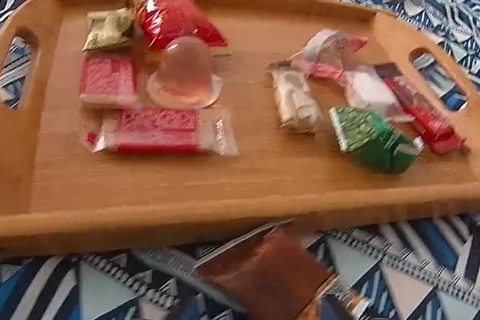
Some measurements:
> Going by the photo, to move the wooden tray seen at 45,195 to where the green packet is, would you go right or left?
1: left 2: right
2
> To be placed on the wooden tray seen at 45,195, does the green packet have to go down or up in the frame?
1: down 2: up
1
